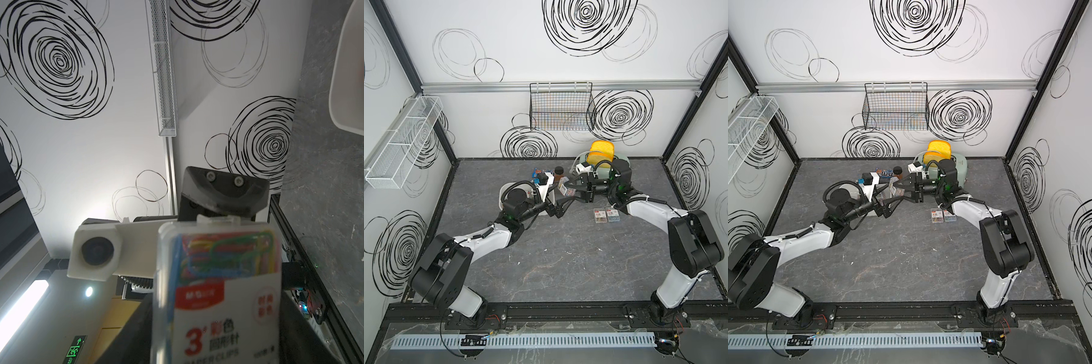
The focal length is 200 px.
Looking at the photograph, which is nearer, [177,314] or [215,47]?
[177,314]

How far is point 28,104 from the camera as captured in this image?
0.72 m

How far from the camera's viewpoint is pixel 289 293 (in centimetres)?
51.5

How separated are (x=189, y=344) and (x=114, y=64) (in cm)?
69.5

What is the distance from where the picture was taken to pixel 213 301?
0.237 ft

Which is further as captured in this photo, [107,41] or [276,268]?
[107,41]

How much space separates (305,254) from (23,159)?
0.95m

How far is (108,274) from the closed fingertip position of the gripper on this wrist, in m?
0.10

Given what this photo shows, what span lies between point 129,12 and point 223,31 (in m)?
0.25

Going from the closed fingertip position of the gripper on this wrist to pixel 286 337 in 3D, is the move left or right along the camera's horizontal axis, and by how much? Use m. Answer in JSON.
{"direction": "right", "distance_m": 0.023}

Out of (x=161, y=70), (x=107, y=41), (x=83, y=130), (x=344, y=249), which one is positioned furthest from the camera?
(x=83, y=130)

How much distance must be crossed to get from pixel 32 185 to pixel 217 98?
2.384 ft

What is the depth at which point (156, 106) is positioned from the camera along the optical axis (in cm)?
59.9

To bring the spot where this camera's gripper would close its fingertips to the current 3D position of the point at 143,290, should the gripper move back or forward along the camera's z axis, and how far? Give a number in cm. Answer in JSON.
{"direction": "forward", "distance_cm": 31.0}

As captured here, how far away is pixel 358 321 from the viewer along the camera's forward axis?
302mm

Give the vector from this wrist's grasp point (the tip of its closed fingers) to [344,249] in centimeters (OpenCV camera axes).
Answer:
(29.0, 7.0, 24.4)

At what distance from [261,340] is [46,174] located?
901 mm

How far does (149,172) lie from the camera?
0.76 metres

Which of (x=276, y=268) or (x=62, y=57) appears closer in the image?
(x=276, y=268)

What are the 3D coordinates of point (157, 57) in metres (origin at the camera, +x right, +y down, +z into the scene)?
(-0.060, -0.308, 0.557)

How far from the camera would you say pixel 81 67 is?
0.65 m

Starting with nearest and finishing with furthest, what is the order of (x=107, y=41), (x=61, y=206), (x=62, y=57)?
(x=107, y=41), (x=62, y=57), (x=61, y=206)

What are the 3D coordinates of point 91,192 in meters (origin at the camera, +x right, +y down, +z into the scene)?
(-0.324, 0.036, 0.822)

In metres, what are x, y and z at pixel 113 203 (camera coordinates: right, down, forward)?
(-0.251, 0.074, 0.831)

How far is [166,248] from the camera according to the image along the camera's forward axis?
0.235 feet

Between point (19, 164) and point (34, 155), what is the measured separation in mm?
71

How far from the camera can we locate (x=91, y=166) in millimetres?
778
